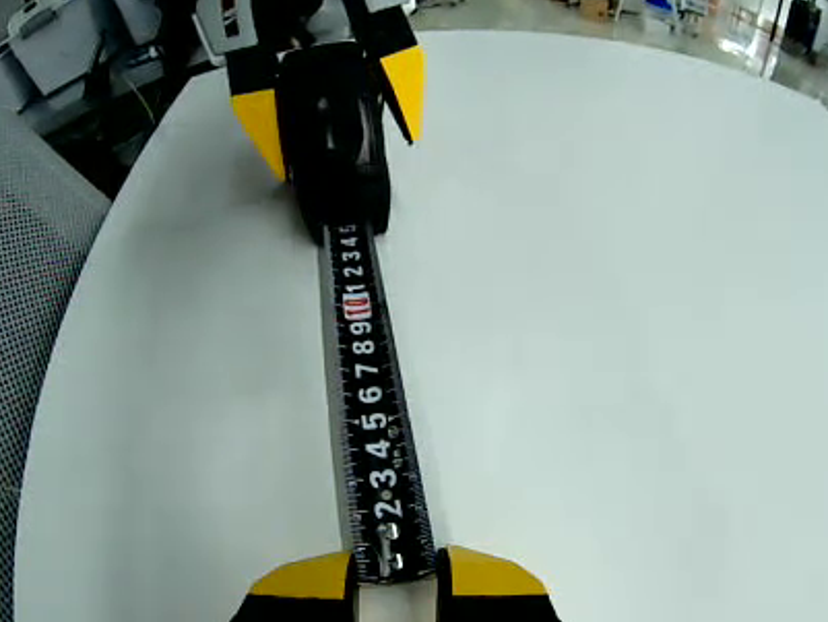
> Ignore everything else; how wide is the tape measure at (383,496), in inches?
Approximately 1.0 inches.
